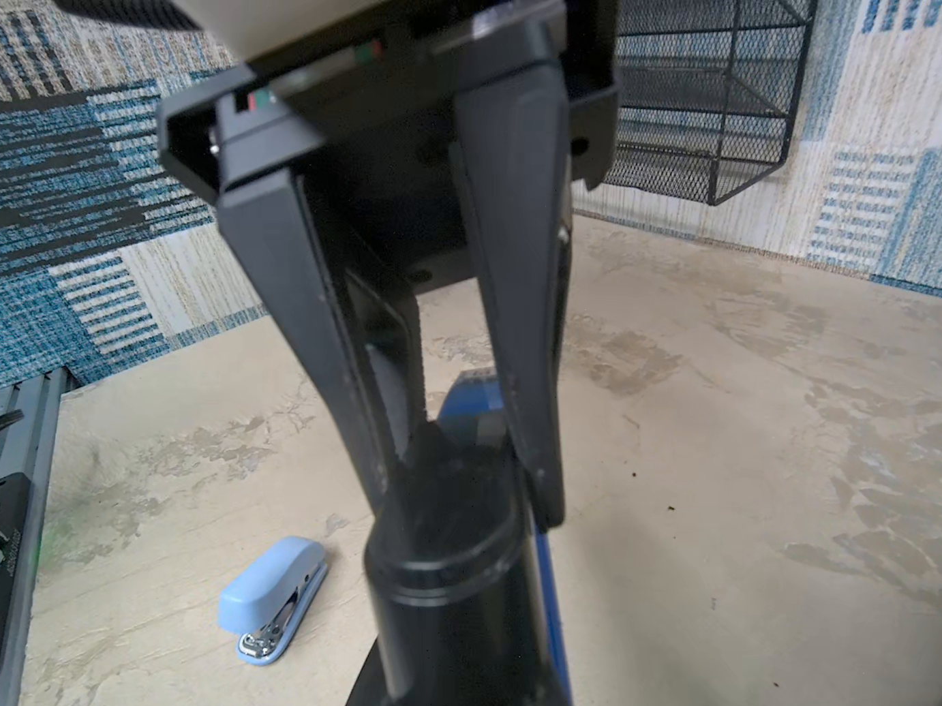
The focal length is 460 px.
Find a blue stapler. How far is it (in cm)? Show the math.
Pixel: (269, 597)
Endpoints: (237, 578), (304, 614)
Apparent size = √((304 − 237)² + (614 − 578)²) = 76 px
Real size ≈ 4.2 cm
Depth = focal length × real size ÷ apparent size = 460 × 4.2 ÷ 76 = 25.4 cm
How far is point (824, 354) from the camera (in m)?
0.373
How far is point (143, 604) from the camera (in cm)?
27.9
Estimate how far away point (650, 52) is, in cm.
56.9
